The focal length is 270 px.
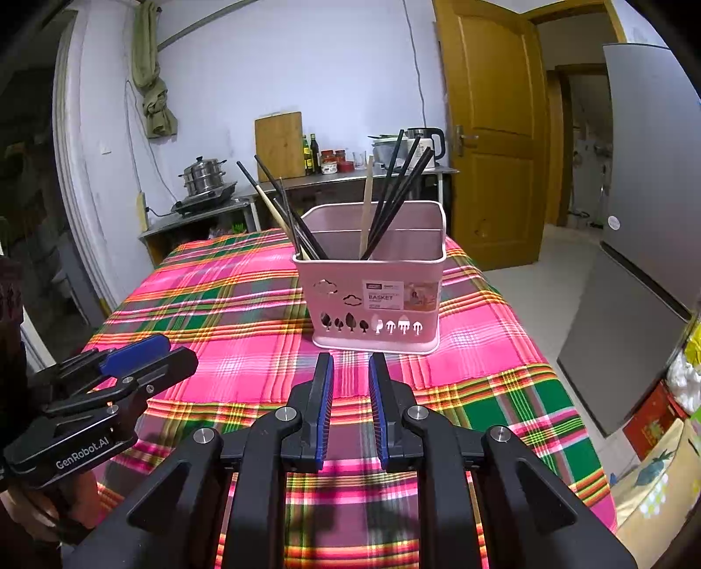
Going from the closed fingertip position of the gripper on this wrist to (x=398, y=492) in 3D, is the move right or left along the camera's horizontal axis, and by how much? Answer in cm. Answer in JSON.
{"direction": "right", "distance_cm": 3.6}

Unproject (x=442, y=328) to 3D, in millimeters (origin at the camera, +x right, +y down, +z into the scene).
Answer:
(111, 40, 304)

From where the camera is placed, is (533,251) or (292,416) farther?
(533,251)

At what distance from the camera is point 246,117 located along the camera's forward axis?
1371 millimetres

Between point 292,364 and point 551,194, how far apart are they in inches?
125.84

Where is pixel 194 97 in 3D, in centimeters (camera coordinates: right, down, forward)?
(-102.4, -130.7, 121.8)

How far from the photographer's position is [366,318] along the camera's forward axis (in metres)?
0.275

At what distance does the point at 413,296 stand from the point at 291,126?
160.1 centimetres

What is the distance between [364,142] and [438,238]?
5.182 ft

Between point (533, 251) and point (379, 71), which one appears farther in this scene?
point (533, 251)

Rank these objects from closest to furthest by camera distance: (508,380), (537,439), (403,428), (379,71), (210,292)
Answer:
(403,428)
(537,439)
(508,380)
(210,292)
(379,71)

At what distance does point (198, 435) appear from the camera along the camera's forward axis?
0.064 m

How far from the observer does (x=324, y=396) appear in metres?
0.091

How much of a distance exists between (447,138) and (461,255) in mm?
1287

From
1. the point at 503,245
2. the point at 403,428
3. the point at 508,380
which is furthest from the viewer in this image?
the point at 503,245

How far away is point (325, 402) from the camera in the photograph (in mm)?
87

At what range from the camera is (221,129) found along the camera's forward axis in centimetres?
138.5

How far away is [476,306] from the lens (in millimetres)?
318

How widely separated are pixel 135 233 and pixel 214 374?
143.9 cm

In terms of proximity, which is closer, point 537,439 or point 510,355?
point 537,439

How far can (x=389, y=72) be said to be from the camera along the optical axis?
50.60 inches

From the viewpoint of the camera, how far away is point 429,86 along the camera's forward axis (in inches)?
52.97

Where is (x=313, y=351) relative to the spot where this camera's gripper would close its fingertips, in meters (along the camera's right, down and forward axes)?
(-0.040, 0.029, 0.175)

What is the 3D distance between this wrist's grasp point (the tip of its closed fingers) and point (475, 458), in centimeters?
7.7

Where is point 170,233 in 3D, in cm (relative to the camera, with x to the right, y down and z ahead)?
(-110.6, -37.3, 138.8)

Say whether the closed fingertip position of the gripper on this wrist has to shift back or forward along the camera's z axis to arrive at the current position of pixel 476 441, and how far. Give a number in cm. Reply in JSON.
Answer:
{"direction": "back", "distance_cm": 6.1}

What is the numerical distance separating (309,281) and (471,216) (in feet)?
5.018
